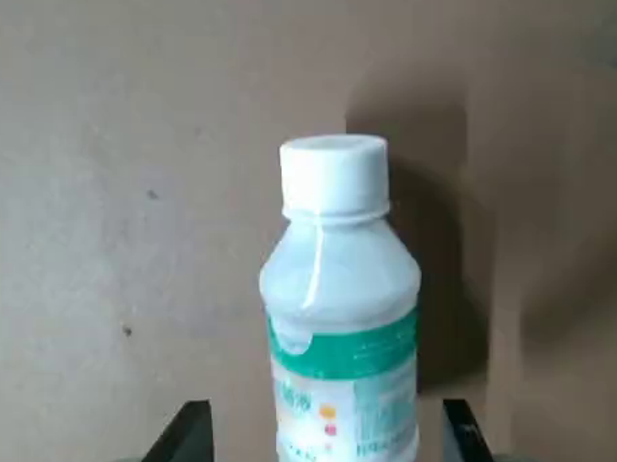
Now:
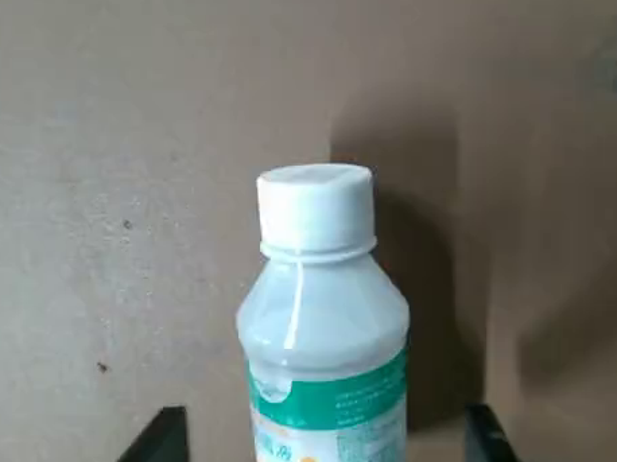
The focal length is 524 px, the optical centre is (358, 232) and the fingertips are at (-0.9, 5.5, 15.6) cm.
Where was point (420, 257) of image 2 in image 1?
[430, 224]
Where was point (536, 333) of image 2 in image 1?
[539, 294]
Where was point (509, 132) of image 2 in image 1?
[515, 106]
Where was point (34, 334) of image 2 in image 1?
[62, 301]
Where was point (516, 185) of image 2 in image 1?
[521, 155]
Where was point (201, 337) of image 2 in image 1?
[222, 302]
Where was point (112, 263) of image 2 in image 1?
[138, 232]
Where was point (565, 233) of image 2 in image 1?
[567, 201]
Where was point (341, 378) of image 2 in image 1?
[358, 331]
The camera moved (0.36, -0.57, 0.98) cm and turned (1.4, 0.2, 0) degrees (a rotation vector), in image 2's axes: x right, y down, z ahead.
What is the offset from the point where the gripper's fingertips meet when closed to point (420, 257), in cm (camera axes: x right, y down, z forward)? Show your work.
In image 1: (430, 224)
Lens distortion: small
Corrected for the turn = (430, 224) rotated by (-1.4, -0.2, 0) degrees = (428, 237)
Disparity in y = 237 − 257 = -20 px
Pixels from centre = 237 − 232 = 5 px
Depth = (focal length × move down − pixels from centre × move ahead) ÷ disparity = (524 × (-0.57) − 5 × 0.98) ÷ (-20) = (-298.68 − 4.9) ÷ (-20) = -303.58 ÷ (-20) = 15.2 cm
Right of the camera = (x − centre x) × depth ÷ focal length = (420 − 358) × 15.2 ÷ 524 = 1.8 cm
Down from the camera = (y − centre y) × depth ÷ focal length = (257 − 232) × 15.2 ÷ 524 = 0.7 cm
Offset = (right, down, depth) − fingertips = (1.8, 0.7, 15.2) − (-0.9, 5.5, 15.6) = (2.7, -4.8, -0.4) cm
Between the fingers? no
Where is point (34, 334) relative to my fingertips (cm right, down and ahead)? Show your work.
In image 1: (62, 301)
Lens distortion: small
Corrected for the turn = (62, 301) rotated by (-1.4, -0.2, 0) degrees = (59, 314)
Disparity in x = 59 − 34 = 25 px
Pixels from centre = 59 − 358 = -299 px
Depth = (focal length × move right − pixels from centre × move ahead) ÷ disparity = (524 × 0.36 − (-299) × 0.98) ÷ 25 = (188.64 − (-293.02)) ÷ 25 = 481.66 ÷ 25 = 19.3 cm
Right of the camera ≈ -12.1 cm
Down from the camera ≈ 3.8 cm
Offset = (right, down, depth) − fingertips = (-12.1, 3.8, 19.3) − (-0.9, 5.5, 15.6) = (-11.2, -1.7, 3.7) cm
Between the fingers? no
